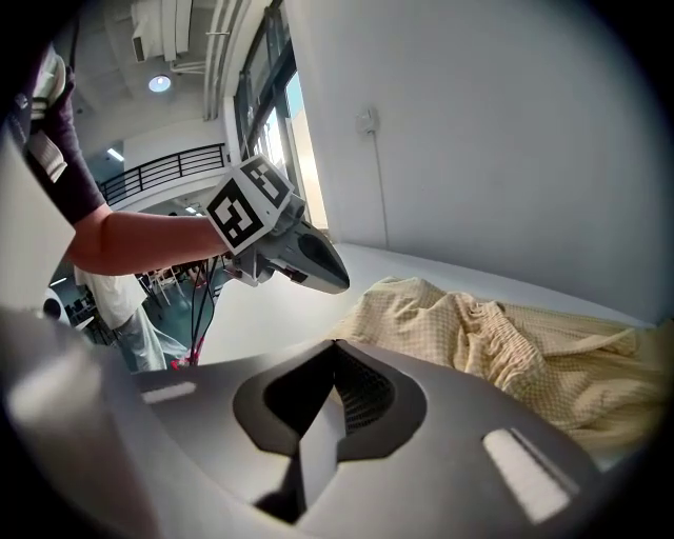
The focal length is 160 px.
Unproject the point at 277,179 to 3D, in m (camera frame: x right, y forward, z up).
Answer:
(-0.069, 0.162, 0.098)

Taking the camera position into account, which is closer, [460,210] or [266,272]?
[266,272]

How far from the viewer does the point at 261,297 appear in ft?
1.32

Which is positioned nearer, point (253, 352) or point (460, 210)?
point (253, 352)

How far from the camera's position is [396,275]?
37.6cm

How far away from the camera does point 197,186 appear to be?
3201mm

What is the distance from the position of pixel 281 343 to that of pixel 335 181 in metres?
0.73

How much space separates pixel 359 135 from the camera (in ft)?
1.72

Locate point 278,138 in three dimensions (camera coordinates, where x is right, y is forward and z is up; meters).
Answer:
(-0.675, 1.451, 1.431)

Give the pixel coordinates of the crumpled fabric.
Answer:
[506, 337]

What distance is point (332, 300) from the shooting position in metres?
0.33

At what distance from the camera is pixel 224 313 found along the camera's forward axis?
341mm

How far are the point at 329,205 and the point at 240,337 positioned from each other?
0.74 meters

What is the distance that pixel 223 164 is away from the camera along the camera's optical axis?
3.36 meters

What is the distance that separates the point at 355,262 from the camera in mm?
527

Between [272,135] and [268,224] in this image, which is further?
[272,135]

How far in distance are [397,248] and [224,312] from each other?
608mm

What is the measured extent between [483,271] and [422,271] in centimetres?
21.2
